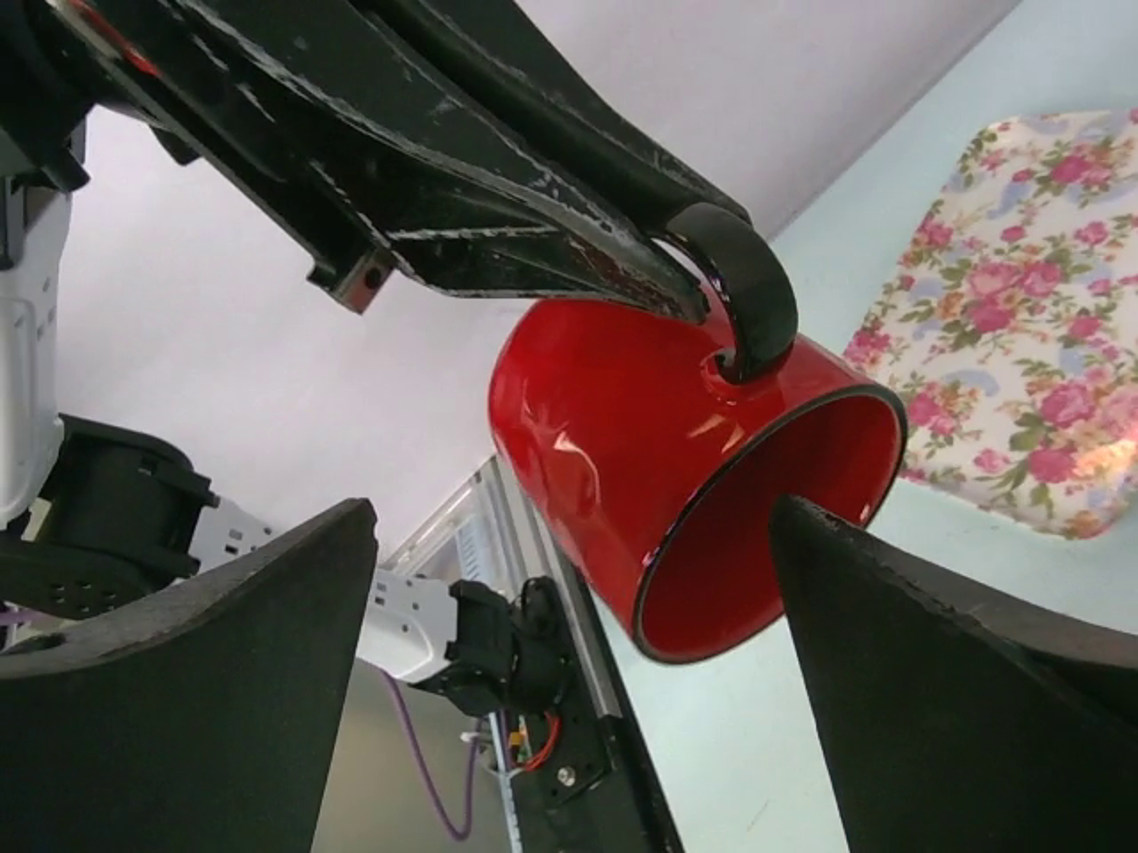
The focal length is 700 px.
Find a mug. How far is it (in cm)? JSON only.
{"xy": [653, 434], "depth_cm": 15.7}
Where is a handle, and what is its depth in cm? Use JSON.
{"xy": [744, 274], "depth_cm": 12.9}
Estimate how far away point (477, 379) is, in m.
0.779
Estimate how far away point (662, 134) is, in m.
0.653
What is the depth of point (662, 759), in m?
0.512
